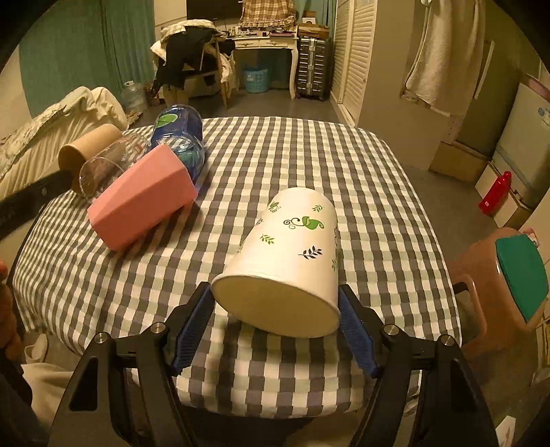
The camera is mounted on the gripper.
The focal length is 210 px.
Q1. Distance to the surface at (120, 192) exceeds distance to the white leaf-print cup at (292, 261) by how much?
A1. 1.9 inches

